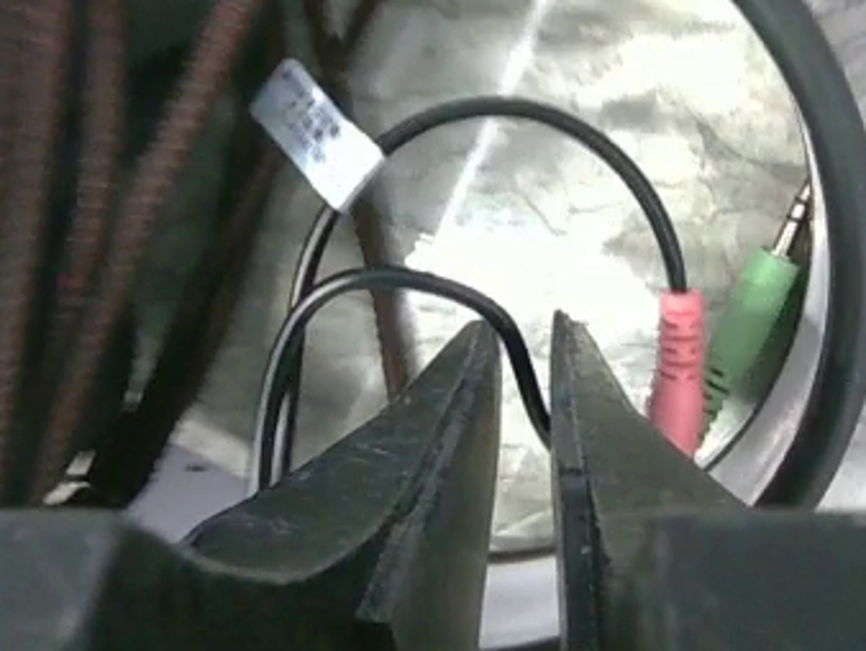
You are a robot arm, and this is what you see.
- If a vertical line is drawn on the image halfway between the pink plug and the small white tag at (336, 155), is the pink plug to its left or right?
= right
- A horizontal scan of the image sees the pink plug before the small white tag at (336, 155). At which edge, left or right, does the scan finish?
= left
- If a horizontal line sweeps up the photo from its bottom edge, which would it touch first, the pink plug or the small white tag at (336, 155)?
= the pink plug
